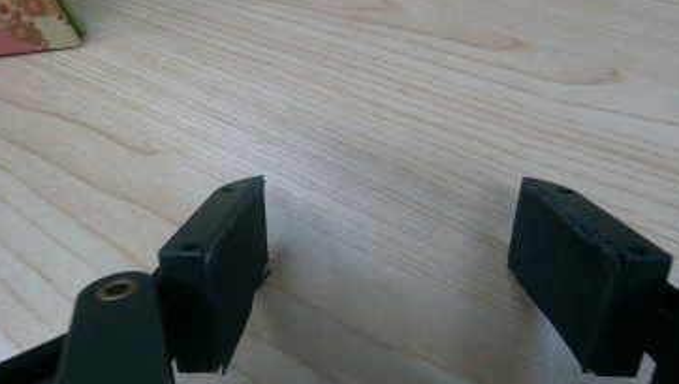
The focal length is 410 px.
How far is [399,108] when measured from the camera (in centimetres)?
13.1

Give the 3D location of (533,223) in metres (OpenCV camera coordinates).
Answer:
(0.040, 0.006, 0.083)

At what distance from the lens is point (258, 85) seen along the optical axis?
138mm

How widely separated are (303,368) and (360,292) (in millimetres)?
22

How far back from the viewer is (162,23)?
15.6 centimetres

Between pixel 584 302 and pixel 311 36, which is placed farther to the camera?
pixel 311 36

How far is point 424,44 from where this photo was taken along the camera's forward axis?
0.144 metres

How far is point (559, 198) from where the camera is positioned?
78 mm

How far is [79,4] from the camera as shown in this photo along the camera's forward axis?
0.164 m

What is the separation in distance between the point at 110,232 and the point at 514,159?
0.118 meters

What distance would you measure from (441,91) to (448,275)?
0.062m

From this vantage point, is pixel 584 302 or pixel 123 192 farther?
pixel 123 192

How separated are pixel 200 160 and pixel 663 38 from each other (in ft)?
0.537

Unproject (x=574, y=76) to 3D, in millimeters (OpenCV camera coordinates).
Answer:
(79, -39, 134)

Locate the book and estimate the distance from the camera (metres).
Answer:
(10, 8), 0.135 metres

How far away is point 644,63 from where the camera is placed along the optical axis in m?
0.135

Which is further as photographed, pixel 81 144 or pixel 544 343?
pixel 81 144

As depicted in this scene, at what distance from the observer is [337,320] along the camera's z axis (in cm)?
10.0
